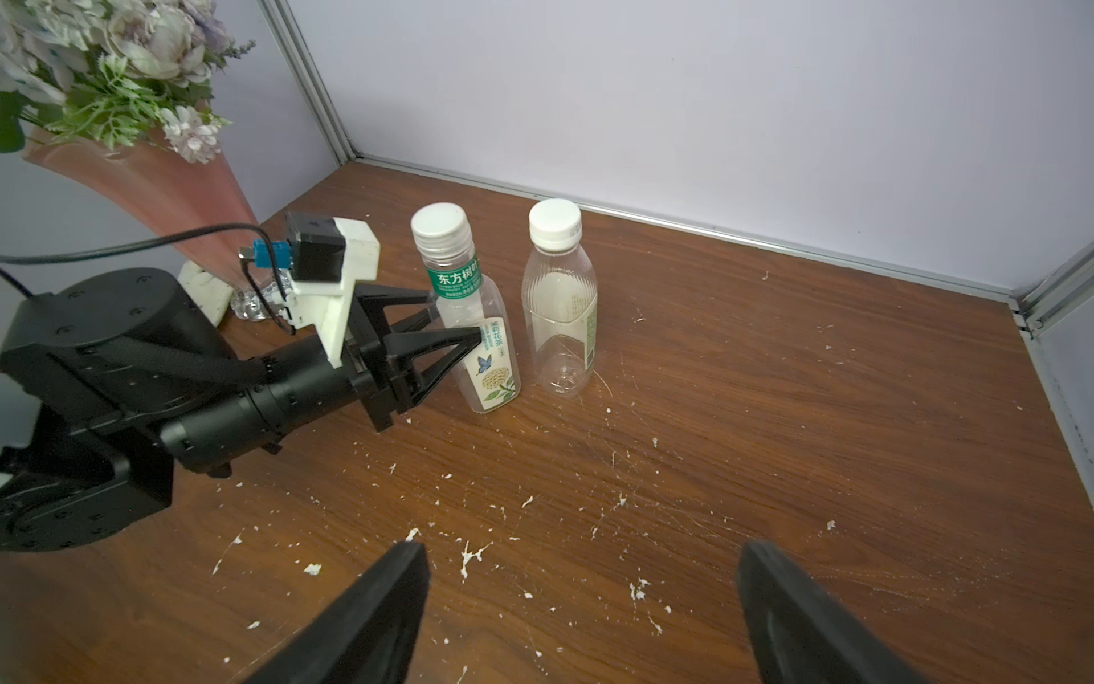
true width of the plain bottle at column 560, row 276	6.8 cm
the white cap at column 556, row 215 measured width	4.0 cm
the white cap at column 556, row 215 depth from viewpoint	30.1 cm
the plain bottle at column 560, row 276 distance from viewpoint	31.6 cm
